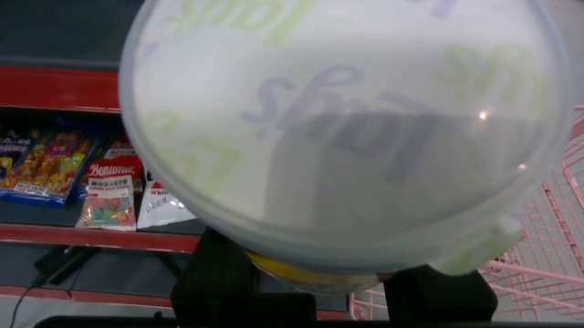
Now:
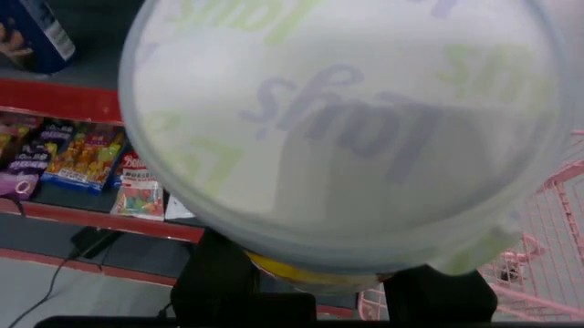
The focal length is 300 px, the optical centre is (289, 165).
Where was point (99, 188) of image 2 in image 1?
[61, 200]
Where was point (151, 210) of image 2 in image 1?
[122, 219]
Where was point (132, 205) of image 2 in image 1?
[100, 216]
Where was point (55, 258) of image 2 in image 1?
[15, 287]
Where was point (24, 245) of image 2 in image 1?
out of view
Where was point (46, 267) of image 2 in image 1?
[6, 298]
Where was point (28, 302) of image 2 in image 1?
out of view
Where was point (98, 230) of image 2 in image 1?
[65, 252]
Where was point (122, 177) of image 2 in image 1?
[88, 187]
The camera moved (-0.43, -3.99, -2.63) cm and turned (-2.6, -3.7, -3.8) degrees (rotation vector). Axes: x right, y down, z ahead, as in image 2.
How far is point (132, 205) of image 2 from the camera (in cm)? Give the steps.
Same point in image 1: (100, 216)
Lens distortion: small
Without the rotation = (100, 216) rotated by (2.6, 3.7, 3.8) degrees = (125, 189)
Disparity in y = 189 - 205 = -16 px
Pixels from centre = 189 - 165 = 24 px
Depth = (focal length · move down - pixels from centre · move ahead) / disparity = (300 · (-3.99) - 24 · (-2.63)) / (-16) = (-1197 - (-63.12)) / (-16) = -1133.88 / (-16) = 70.9 cm
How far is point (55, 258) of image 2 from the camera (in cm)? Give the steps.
Same point in image 1: (15, 287)
Lens distortion: small
Without the rotation = (15, 287) rotated by (2.6, 3.7, 3.8) degrees = (46, 249)
Disparity in x = 46 - 55 = -9 px, too small to triangulate
Estimated depth ≈ 104.4 cm
